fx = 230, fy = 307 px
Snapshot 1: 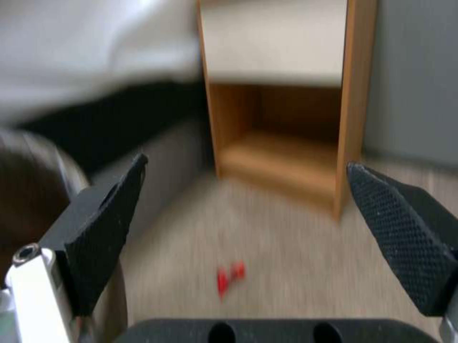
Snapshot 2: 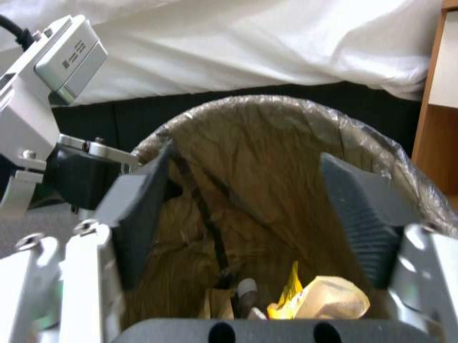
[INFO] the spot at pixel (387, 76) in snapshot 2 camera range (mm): 517
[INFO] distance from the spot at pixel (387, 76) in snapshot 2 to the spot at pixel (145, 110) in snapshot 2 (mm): 526
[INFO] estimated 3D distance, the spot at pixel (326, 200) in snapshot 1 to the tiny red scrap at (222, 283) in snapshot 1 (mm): 303
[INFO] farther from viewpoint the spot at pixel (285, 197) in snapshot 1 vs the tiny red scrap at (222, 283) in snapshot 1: spot at pixel (285, 197) in snapshot 1
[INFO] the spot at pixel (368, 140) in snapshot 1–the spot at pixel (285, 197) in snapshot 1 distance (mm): 338
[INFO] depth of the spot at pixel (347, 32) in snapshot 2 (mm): 469
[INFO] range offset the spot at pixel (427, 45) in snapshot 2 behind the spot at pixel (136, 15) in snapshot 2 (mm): 184
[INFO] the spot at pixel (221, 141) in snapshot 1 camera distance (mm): 786
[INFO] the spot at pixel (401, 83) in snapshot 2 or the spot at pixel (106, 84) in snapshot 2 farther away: spot at pixel (401, 83) in snapshot 2
